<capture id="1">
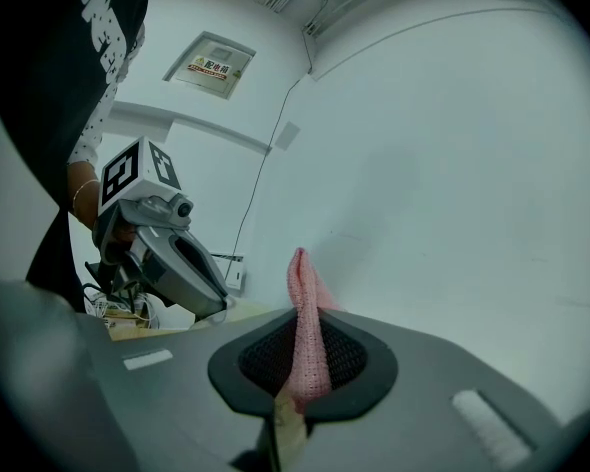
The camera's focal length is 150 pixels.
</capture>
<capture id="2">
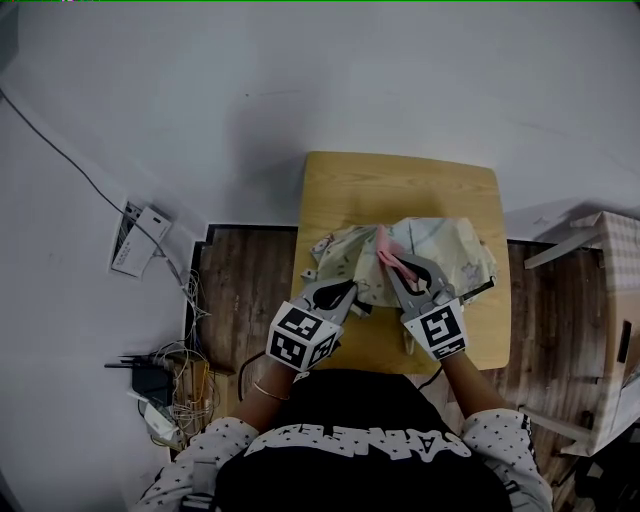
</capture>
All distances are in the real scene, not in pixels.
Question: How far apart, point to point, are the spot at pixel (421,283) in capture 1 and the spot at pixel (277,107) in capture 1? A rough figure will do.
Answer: 1.29 m

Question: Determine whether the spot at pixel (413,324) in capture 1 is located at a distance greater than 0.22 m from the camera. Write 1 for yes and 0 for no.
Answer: 1

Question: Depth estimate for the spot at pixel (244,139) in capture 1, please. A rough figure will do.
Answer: 0.88 m

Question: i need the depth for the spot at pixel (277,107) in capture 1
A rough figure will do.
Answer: 0.89 m

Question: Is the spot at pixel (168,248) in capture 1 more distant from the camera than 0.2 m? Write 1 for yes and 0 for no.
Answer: 0

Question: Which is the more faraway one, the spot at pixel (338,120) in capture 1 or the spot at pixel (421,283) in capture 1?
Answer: The spot at pixel (338,120) in capture 1

